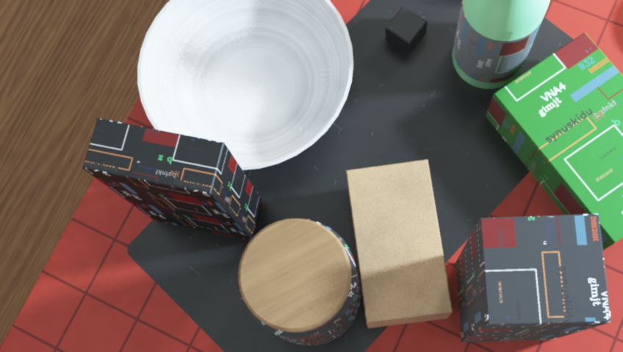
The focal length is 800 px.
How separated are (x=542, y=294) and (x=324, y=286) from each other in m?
0.153

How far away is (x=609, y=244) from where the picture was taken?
652 millimetres

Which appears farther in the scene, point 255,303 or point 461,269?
point 461,269

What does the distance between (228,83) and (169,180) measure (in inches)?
9.04

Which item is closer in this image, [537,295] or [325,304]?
[537,295]

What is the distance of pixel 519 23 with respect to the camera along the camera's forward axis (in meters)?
0.619

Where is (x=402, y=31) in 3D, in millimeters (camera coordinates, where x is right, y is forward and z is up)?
(84, 737, 133)

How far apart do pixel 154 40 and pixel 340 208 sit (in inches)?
9.06

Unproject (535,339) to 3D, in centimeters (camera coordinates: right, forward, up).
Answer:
(18.6, 66.3, -13.6)

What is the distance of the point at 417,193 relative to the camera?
660 millimetres

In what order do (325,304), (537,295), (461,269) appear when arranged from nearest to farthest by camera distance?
(537,295) < (325,304) < (461,269)

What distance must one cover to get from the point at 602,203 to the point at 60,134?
41.45 inches

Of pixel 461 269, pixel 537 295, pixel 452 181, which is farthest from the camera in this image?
pixel 452 181

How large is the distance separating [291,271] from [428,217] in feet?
0.453

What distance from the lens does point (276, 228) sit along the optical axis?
0.589 metres

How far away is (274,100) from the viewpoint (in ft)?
2.480

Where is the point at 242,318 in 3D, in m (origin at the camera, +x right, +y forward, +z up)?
(-0.061, 0.710, -0.127)

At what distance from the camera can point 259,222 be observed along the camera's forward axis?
73.1 cm

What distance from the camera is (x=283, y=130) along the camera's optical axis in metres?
0.744

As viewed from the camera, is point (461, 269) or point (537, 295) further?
point (461, 269)

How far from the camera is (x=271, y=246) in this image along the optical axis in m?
0.585

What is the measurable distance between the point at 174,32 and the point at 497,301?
16.04 inches

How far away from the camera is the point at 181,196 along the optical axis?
586 millimetres
